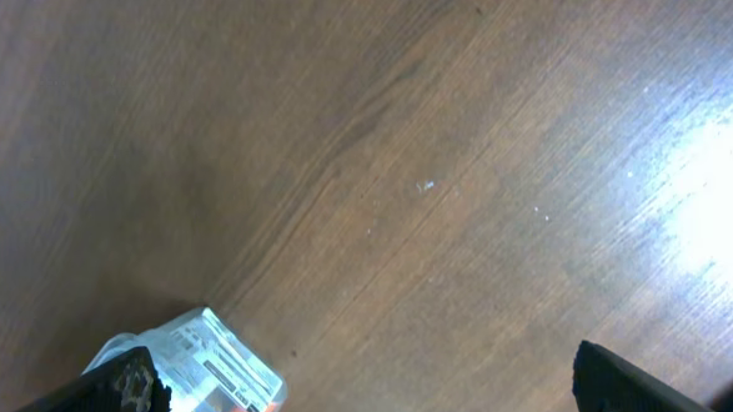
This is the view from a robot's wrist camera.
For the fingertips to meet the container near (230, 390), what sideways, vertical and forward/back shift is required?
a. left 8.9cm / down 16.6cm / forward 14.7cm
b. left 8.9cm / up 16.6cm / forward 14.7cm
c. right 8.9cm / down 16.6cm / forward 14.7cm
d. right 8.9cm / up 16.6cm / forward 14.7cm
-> a. left 8.9cm / down 16.6cm / forward 14.7cm
